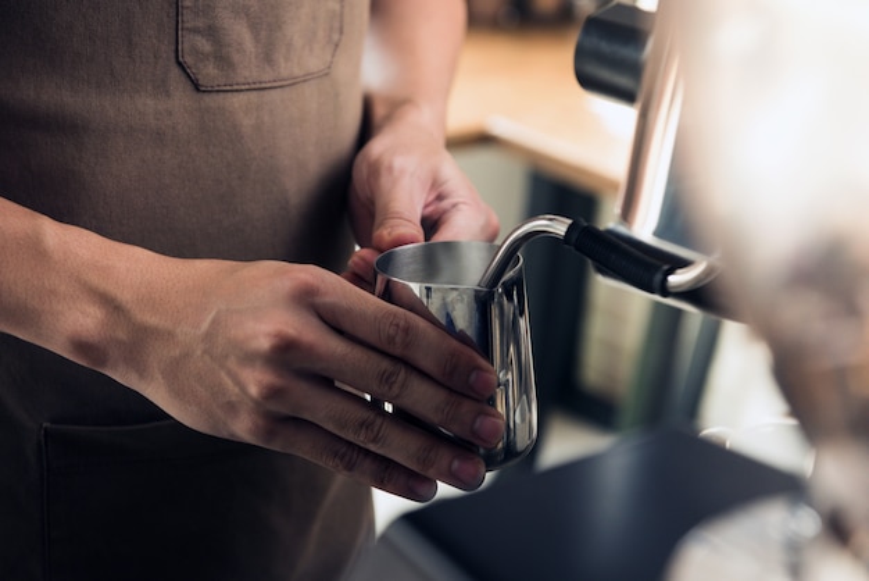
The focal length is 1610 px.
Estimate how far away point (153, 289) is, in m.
0.743
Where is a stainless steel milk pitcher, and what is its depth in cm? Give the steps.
Position in the image: (472, 323)
Endpoints: (425, 245), (536, 437)
Size in the image = √((536 − 425)² + (437 − 245)²) = 222 px
Real size ≈ 10.0 cm
Depth = focal length × real size / size in the image = 1610 × 10.0 / 222 = 72.5 cm
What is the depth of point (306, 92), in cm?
90.1
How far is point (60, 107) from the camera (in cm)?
82.1
